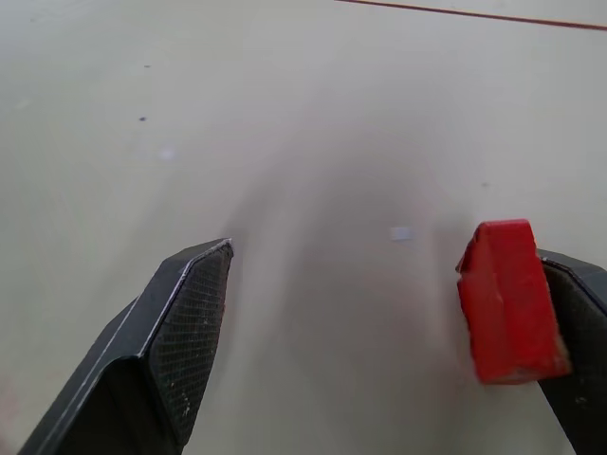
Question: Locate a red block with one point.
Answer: (510, 300)

